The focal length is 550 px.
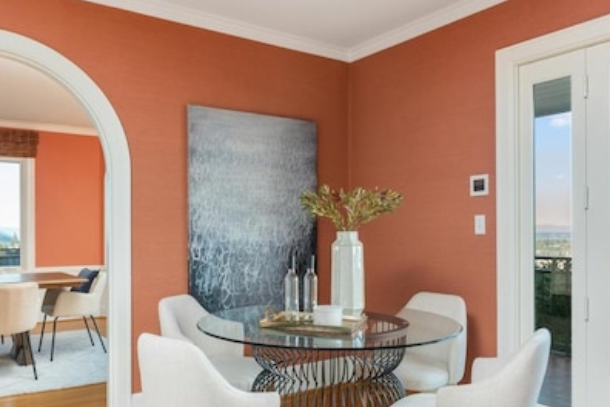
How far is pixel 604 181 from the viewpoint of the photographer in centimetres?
282

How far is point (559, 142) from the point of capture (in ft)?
10.0

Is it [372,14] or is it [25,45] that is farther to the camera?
[372,14]

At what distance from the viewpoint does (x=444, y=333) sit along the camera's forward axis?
232cm

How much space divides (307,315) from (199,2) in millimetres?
2140

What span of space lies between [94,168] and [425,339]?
6582mm

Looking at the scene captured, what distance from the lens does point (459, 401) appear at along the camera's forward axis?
1.90 meters

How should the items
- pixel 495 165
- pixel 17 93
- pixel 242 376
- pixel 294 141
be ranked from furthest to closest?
pixel 17 93, pixel 294 141, pixel 495 165, pixel 242 376

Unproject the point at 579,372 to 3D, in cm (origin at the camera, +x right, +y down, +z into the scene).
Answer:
(145, 89, 287)

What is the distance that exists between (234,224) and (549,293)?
2040mm

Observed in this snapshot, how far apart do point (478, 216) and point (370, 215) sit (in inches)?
39.8

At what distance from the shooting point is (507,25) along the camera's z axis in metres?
3.33

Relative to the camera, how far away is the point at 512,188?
10.6ft

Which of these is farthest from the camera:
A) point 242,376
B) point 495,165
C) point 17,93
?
point 17,93

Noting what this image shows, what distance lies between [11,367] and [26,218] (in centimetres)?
288

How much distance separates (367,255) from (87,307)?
2981mm

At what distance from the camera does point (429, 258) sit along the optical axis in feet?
12.2

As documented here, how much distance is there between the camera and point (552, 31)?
3.09m

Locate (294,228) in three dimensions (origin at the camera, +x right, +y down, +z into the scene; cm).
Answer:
(-8, 20, 413)

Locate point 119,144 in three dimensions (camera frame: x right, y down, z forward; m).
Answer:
(-1.14, -0.36, 3.39)

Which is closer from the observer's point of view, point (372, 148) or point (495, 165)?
point (495, 165)

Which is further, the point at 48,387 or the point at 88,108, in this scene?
the point at 48,387

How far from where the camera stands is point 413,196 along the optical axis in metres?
3.88
